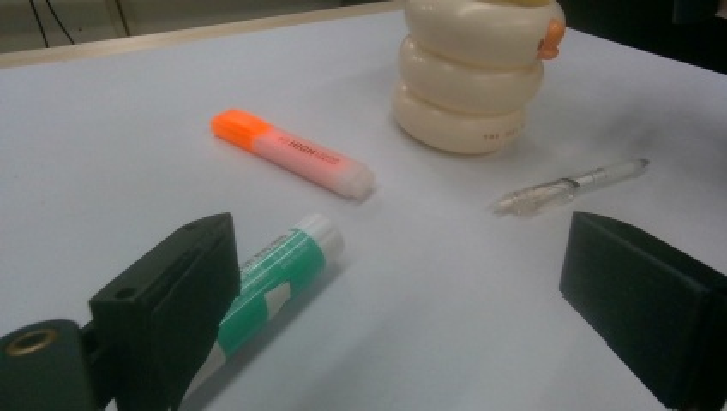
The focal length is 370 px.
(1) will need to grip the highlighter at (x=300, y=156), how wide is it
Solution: 2.2 cm
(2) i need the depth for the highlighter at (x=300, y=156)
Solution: 23.2 cm
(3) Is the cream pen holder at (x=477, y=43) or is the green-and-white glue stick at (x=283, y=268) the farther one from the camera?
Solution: the cream pen holder
